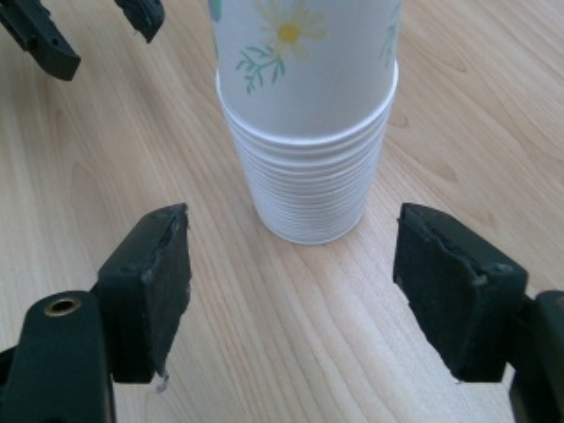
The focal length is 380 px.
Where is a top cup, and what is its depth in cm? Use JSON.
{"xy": [305, 51], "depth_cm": 11.4}
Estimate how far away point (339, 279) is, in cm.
22.7
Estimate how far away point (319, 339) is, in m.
0.214
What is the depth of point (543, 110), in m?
0.255
